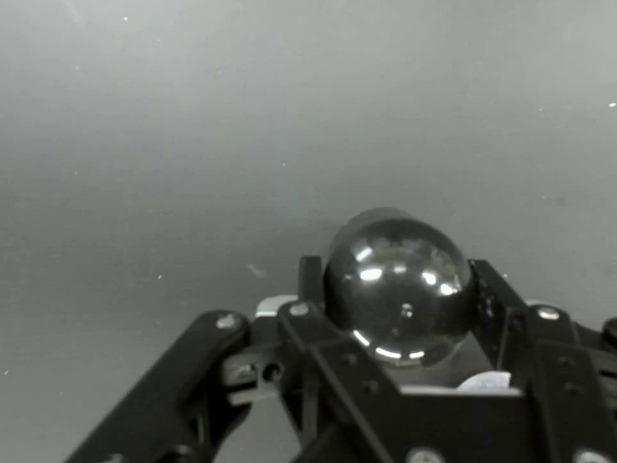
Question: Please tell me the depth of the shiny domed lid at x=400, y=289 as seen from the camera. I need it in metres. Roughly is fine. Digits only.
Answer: 0.15

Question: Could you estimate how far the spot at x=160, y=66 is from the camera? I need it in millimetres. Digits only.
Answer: 237

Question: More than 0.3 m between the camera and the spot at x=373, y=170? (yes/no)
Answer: No.

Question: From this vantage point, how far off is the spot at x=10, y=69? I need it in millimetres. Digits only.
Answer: 243

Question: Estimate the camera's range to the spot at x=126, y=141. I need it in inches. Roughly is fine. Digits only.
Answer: 10

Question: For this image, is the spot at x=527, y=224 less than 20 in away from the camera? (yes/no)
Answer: Yes.

